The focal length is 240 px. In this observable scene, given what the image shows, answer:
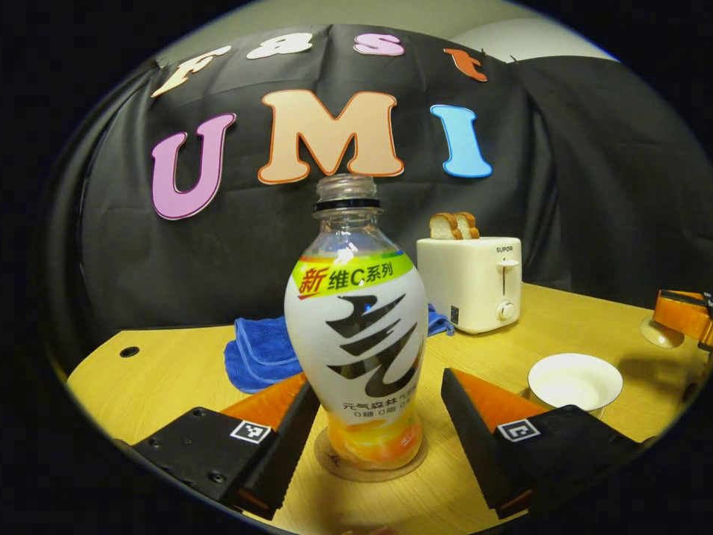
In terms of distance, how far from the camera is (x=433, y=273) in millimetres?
469

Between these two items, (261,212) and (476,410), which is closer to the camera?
(476,410)

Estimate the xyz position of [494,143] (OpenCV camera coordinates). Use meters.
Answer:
(0.477, -0.519, 0.643)

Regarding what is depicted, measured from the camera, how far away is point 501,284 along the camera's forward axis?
35.6 centimetres

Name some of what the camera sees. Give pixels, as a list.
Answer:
- water bottle [356, 334]

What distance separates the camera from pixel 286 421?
83 millimetres

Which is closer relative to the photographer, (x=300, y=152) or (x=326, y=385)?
(x=326, y=385)

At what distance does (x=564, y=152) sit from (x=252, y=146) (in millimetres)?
1191

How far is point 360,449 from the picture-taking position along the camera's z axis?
0.106 metres

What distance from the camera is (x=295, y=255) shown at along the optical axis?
616 mm

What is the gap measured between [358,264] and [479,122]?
91.6 cm

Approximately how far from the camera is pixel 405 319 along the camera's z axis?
8.6 cm

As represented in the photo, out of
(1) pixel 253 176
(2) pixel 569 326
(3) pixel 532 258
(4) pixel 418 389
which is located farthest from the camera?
(3) pixel 532 258

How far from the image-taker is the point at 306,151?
0.560 meters

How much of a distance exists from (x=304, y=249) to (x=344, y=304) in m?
0.556

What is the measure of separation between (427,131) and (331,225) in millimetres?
739

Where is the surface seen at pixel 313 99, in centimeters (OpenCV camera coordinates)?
(-14.2, -54.7, 52.1)

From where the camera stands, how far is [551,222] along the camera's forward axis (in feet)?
2.384
